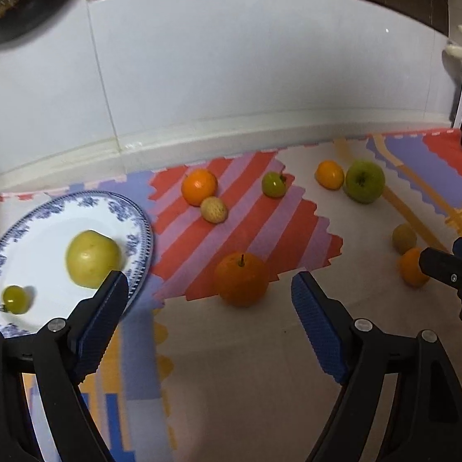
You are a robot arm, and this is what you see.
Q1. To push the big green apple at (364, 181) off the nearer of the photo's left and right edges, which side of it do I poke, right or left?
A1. left

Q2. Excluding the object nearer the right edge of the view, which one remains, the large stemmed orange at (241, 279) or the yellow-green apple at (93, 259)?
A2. the yellow-green apple

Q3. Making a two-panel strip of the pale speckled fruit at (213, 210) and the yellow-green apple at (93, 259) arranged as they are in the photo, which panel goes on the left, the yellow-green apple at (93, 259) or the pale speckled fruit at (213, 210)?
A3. the yellow-green apple

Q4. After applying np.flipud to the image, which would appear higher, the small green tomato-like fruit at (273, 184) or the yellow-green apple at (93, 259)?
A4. the yellow-green apple

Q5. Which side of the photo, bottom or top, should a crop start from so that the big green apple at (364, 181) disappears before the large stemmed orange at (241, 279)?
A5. top

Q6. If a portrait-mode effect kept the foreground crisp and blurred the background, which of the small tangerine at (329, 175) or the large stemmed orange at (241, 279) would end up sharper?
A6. the large stemmed orange

